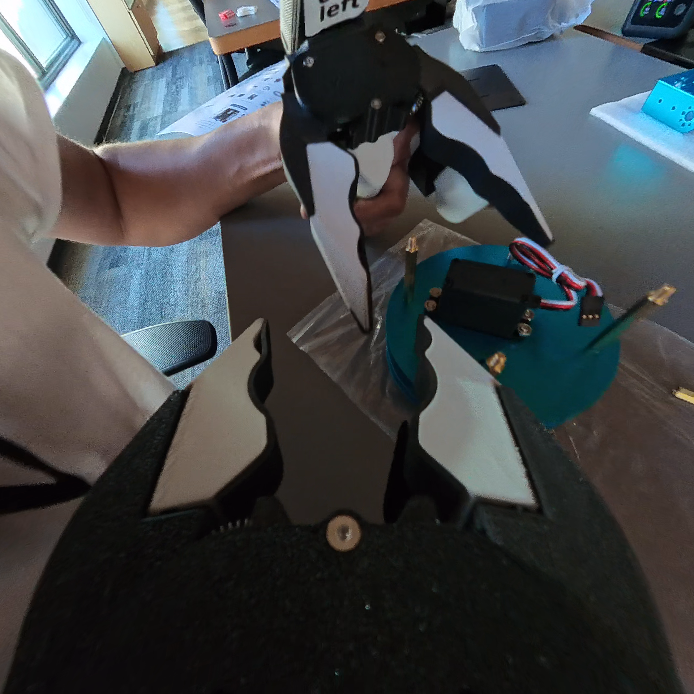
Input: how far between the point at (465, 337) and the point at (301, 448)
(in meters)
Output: ~0.121 m.
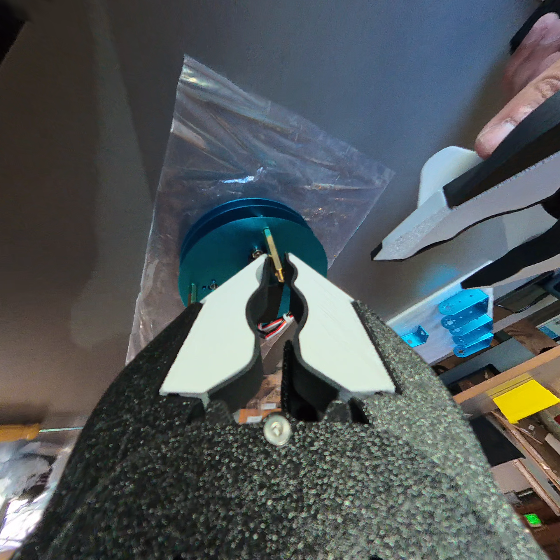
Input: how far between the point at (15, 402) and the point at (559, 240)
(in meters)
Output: ~0.513 m.
